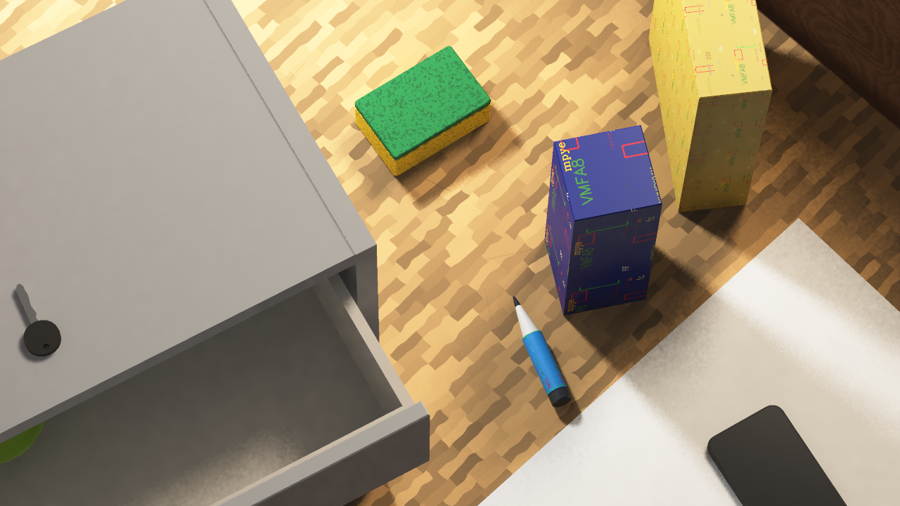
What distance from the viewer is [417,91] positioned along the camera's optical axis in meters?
2.697

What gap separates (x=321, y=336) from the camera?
2.267 metres

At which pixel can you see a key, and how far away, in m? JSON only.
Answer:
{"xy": [38, 329], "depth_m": 2.145}

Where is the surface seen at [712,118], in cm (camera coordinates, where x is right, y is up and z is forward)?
(20.8, 10.6, 253.3)

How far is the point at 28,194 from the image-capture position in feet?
7.179

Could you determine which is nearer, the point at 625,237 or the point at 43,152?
the point at 43,152

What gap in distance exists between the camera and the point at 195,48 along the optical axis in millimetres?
2233

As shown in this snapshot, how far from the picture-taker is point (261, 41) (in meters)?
2.757

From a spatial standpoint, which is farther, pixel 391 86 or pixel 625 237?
pixel 391 86

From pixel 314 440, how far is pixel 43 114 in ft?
0.965

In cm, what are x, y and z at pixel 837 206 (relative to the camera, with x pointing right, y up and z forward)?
(32.7, 3.9, 270.1)

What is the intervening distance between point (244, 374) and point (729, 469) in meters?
0.513

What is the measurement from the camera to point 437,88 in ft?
8.851

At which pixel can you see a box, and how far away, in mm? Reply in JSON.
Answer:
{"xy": [602, 219], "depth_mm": 2489}

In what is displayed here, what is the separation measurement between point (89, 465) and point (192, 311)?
0.151 meters

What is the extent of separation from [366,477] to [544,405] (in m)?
0.457

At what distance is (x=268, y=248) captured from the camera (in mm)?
2174

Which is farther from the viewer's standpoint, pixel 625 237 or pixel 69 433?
pixel 625 237

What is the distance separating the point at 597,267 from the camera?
101.47 inches
